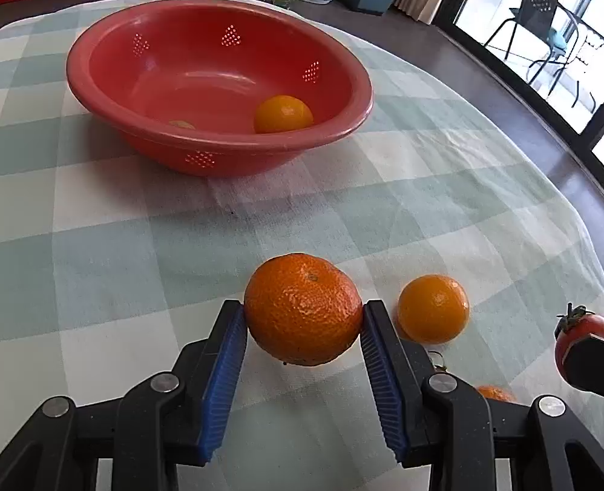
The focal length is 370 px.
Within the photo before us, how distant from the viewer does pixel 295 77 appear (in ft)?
0.906

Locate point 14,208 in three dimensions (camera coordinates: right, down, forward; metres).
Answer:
(-0.161, -0.017, 0.163)

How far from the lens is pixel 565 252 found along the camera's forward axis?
0.876 ft

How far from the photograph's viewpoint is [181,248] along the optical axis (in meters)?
0.183

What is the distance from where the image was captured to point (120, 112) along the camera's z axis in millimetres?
150

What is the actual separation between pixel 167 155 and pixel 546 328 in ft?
0.875

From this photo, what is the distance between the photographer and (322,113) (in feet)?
0.801

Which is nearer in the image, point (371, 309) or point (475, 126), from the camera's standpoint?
point (371, 309)

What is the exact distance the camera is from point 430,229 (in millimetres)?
240

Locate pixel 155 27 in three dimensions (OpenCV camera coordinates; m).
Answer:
(-0.114, -0.166, 0.236)

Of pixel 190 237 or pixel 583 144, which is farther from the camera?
pixel 583 144

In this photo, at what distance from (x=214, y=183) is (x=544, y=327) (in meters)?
0.242

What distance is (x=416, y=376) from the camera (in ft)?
0.277

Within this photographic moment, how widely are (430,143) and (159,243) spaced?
243mm

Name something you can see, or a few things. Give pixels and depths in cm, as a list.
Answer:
- big mandarin (302, 316): 10.8 cm

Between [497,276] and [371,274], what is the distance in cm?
9.9

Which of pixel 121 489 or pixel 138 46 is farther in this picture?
pixel 138 46

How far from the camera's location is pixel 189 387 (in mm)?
82
